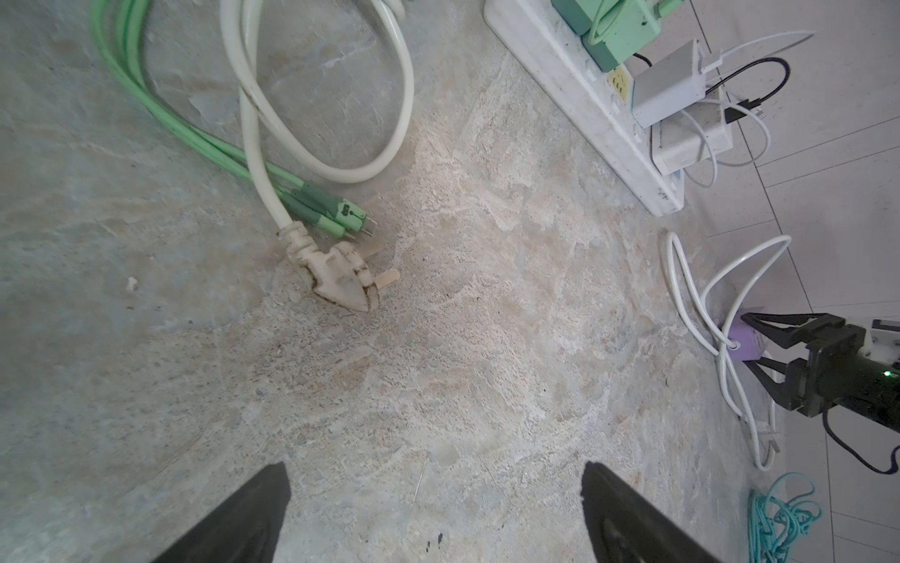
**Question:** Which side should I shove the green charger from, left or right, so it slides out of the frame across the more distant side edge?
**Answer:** right

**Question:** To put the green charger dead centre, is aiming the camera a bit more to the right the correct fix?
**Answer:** yes

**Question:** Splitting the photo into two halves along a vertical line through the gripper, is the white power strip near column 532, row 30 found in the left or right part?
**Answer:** right

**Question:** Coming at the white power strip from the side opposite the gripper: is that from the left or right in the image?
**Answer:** right

